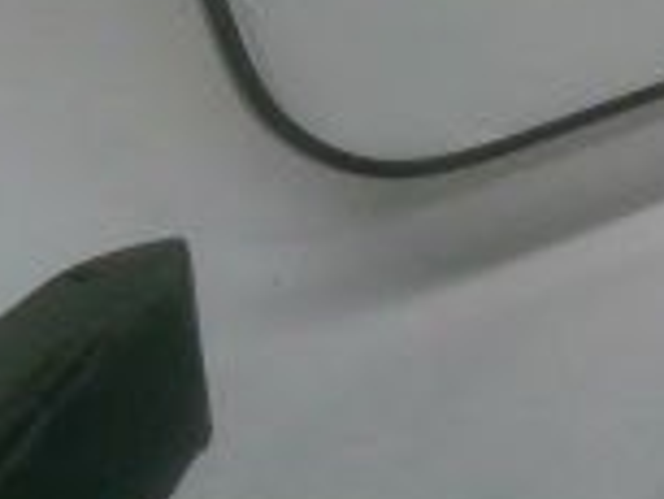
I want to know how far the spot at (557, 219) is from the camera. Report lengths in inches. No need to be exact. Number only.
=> 8
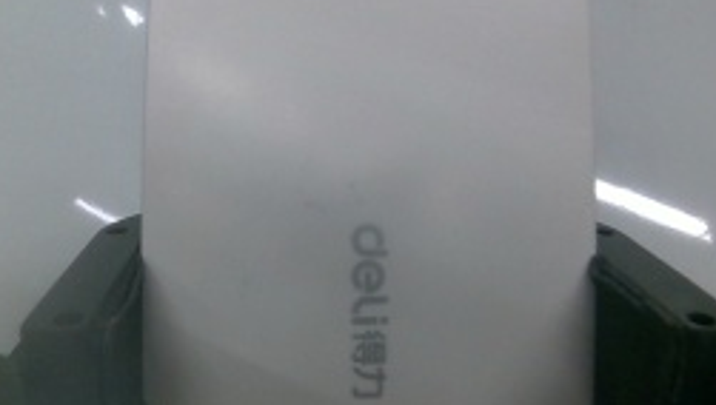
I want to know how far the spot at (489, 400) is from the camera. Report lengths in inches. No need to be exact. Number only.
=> 3
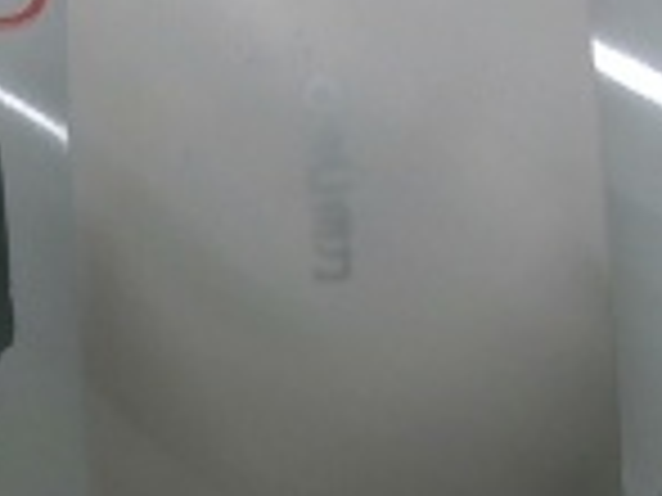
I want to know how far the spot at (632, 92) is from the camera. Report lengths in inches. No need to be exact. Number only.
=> 5
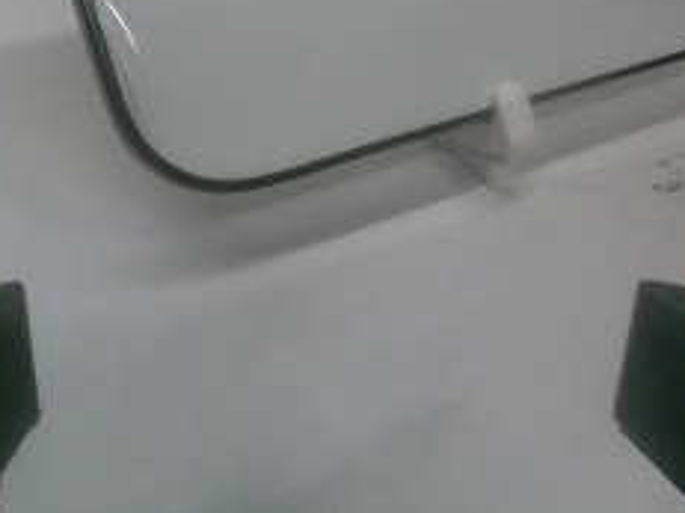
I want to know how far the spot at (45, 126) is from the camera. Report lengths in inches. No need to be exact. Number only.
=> 9
